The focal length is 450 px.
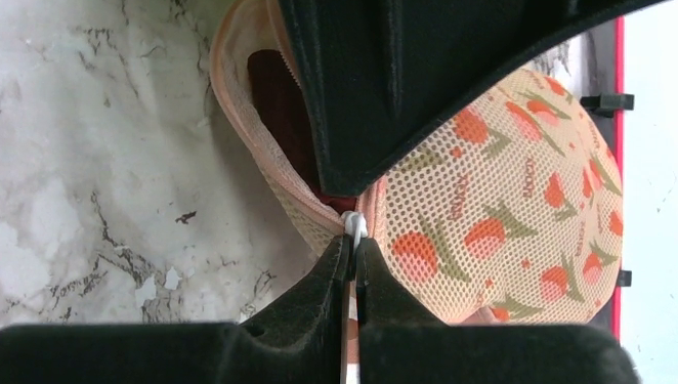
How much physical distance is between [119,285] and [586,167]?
0.259 m

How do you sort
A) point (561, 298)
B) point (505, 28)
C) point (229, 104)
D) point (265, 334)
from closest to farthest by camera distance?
point (265, 334), point (505, 28), point (229, 104), point (561, 298)

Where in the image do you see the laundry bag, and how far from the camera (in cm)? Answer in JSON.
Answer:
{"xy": [491, 198], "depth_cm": 20.6}

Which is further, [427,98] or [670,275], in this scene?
[670,275]

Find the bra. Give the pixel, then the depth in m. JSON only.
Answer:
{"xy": [272, 94], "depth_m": 0.166}

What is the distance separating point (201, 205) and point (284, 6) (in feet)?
0.376

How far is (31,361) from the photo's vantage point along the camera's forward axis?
3.4cm

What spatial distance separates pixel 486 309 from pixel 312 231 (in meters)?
0.112

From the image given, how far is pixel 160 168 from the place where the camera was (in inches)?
7.37

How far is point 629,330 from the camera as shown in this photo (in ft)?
1.161

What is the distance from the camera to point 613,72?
1.168ft

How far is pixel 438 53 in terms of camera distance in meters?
0.108

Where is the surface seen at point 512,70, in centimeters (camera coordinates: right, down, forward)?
(4.1, -2.9, 10.1)

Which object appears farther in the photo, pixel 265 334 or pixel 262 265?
pixel 262 265

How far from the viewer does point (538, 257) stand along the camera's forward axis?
231 mm

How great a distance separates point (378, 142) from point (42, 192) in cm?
12.3

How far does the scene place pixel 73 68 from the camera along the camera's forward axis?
171 mm

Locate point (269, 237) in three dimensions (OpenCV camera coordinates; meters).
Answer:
(-0.032, 0.021, 0.213)

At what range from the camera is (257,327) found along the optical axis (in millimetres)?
77
